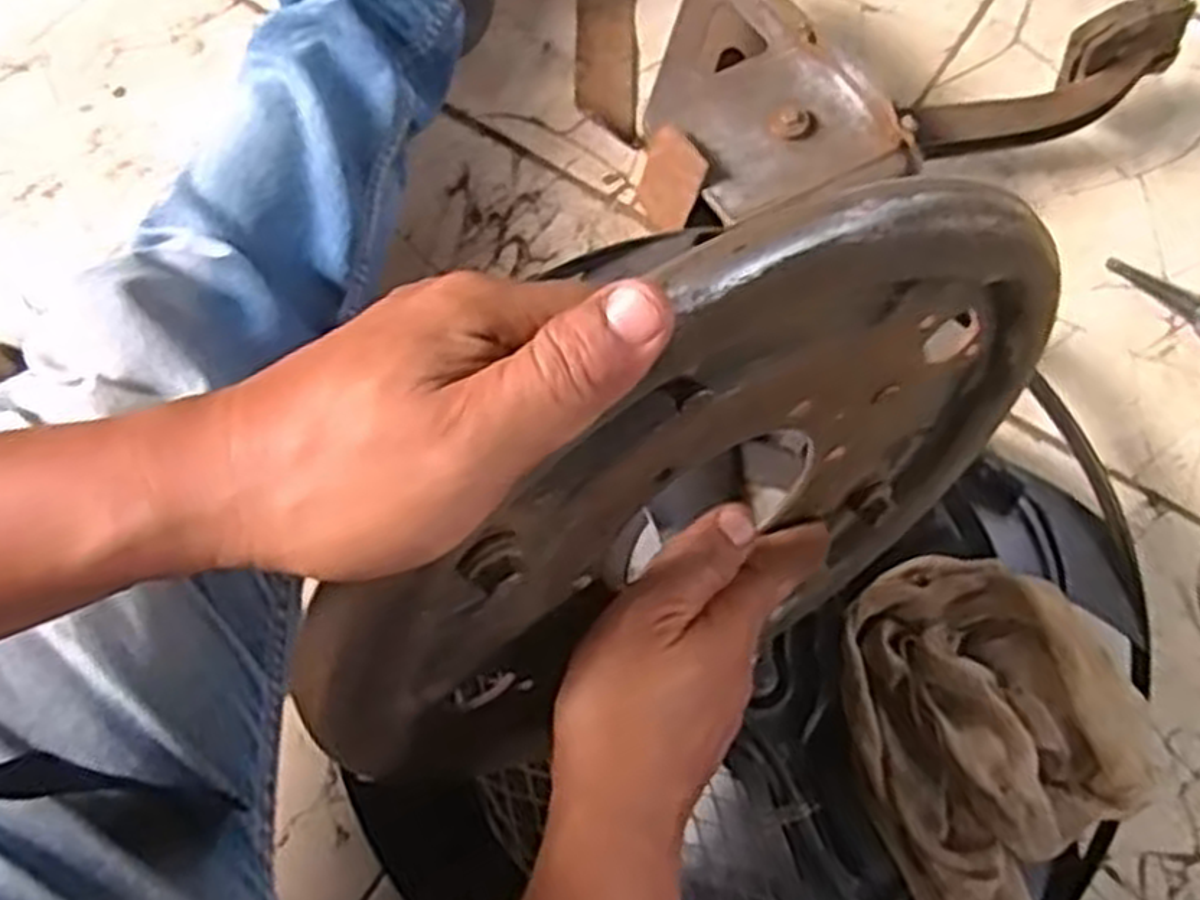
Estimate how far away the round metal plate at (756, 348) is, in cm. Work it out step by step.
Opposite edges: (375, 780), (1010, 192)
Physical size ≈ 30.4 cm
Size in the image = √((1010 − 375)² + (780 − 192)²) = 865 px
Focal length ≈ 1060 px
Depth = focal length × physical size ÷ size in the image = 1060 × 30.4 ÷ 865 = 37.3 cm
